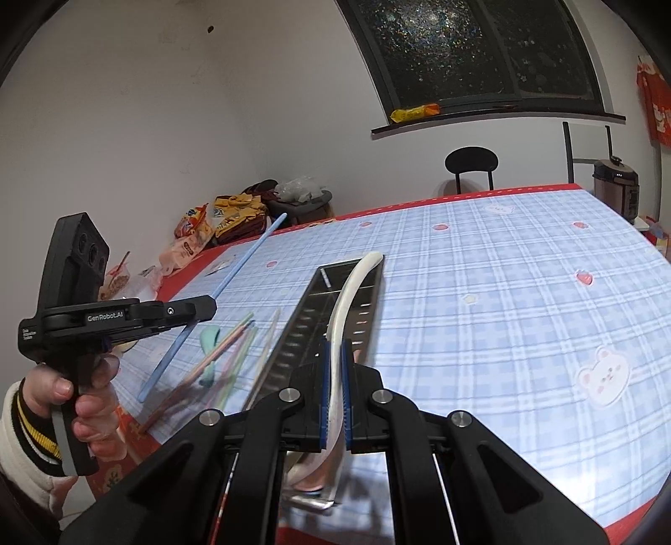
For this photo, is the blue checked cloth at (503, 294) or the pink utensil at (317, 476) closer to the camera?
the pink utensil

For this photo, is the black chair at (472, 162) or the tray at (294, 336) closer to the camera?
the tray

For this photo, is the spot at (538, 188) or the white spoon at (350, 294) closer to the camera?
the white spoon at (350, 294)

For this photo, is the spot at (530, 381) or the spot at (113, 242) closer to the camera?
the spot at (530, 381)

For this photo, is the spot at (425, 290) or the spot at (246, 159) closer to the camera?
the spot at (425, 290)

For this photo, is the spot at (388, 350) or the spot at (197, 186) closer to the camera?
the spot at (388, 350)

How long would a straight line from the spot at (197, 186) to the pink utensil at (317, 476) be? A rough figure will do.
roughly 128 centimetres

